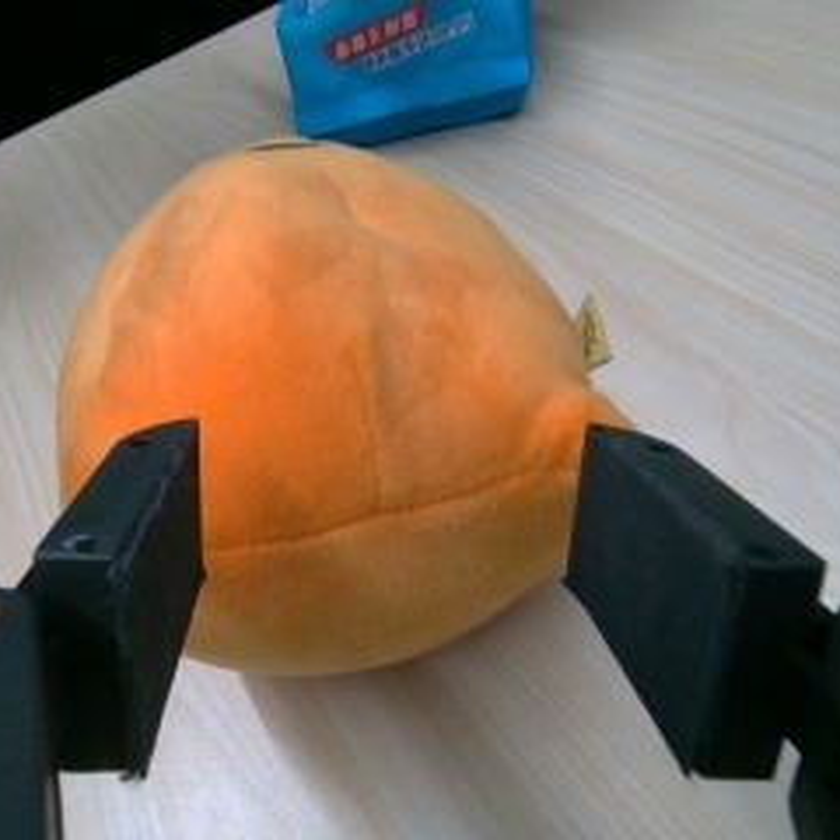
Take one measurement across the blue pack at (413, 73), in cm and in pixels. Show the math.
Physical span ≈ 11.0 cm
Opposite edges: (285, 73), (530, 73)
Span in pixels = 530 − 285 = 245 px
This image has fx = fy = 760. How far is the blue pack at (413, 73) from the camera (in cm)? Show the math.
Depth = focal length × physical span / span in pixels = 760 × 11.0 / 245 = 34.1 cm
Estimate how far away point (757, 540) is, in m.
0.070
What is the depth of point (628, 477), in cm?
8.8
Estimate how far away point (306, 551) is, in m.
0.114
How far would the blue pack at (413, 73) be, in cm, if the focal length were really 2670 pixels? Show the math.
Depth = focal length × physical span / span in pixels = 2670 × 11.0 / 245 = 119.9 cm
